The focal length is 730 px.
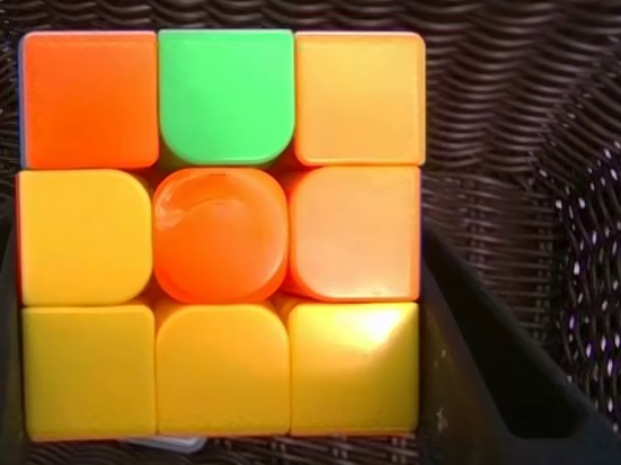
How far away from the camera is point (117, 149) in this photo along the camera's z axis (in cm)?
10.7

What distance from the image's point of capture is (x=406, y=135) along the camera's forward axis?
0.380 ft

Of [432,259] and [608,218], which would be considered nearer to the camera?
[432,259]

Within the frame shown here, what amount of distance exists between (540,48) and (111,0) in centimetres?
14.3

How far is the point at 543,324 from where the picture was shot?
299 millimetres

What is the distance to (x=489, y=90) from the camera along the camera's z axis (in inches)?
10.83

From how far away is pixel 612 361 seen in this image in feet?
0.893

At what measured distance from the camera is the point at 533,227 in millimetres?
311

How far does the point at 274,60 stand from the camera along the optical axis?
0.111 metres

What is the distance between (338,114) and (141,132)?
0.099 ft

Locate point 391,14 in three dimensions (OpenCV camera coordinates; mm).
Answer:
(24, -70, 244)

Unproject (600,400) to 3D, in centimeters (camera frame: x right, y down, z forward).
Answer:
(9.7, 5.8, 27.4)

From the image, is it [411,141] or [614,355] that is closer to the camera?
[411,141]

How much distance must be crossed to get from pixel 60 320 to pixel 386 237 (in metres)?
0.051

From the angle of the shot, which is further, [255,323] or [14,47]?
[14,47]

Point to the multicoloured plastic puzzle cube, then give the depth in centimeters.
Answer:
[221, 237], 11.0 centimeters

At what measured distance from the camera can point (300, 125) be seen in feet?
0.371

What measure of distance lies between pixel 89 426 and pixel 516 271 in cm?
22.7
